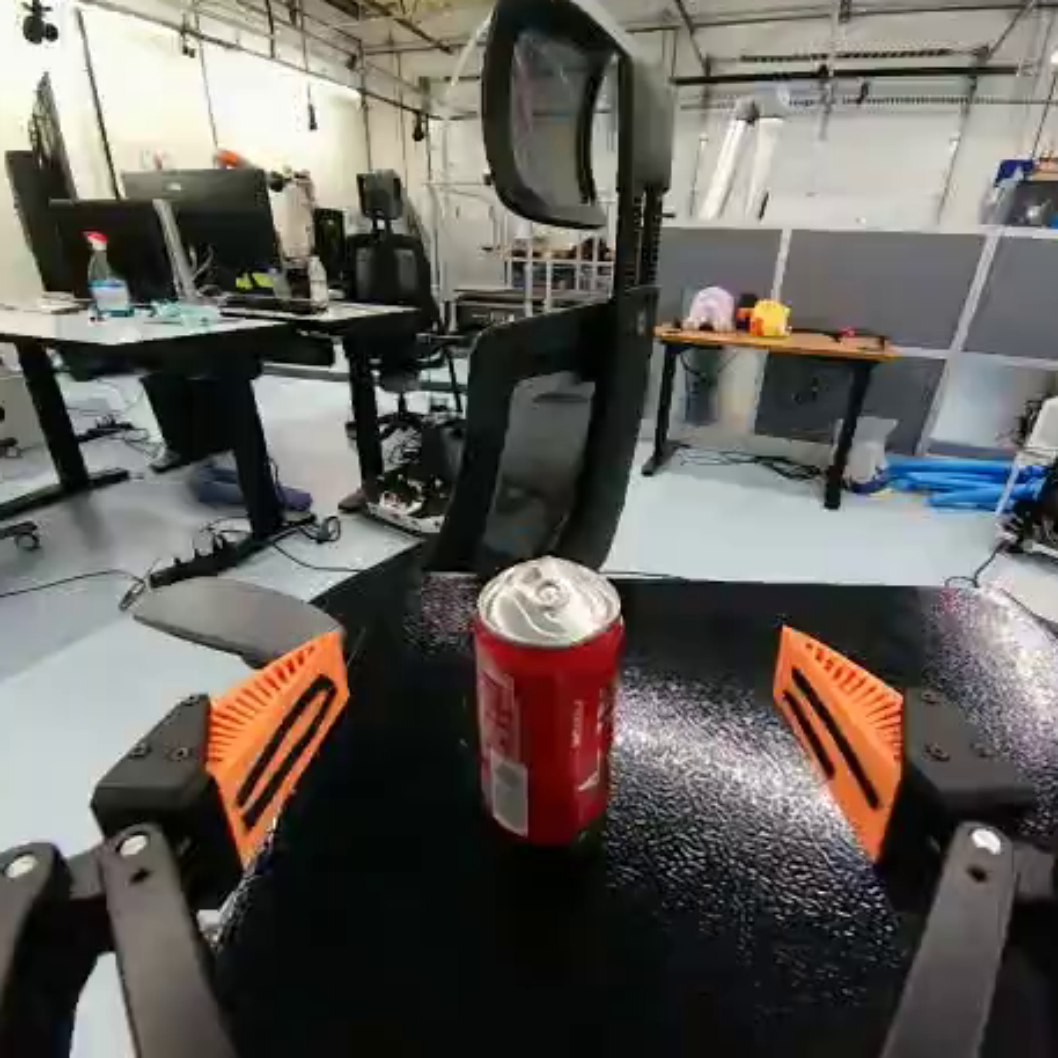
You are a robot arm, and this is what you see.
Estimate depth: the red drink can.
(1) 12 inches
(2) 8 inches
2
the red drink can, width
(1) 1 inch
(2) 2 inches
2
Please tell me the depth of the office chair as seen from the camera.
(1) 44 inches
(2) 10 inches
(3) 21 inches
3
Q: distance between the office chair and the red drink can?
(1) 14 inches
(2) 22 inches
1
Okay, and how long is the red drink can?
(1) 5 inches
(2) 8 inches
1
